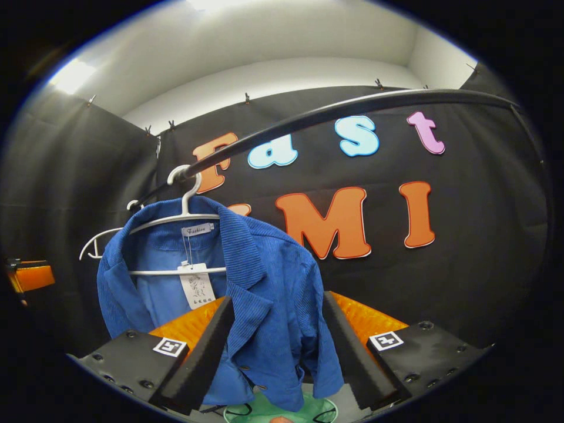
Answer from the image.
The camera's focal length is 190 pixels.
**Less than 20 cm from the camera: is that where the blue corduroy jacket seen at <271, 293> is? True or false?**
false

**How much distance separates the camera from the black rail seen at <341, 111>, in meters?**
0.143 m

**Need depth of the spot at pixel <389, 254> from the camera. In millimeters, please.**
662 mm

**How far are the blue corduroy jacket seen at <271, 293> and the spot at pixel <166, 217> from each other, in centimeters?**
21.8 cm

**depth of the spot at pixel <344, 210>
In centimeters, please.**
73.2 cm

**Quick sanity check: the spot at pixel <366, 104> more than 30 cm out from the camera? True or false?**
false

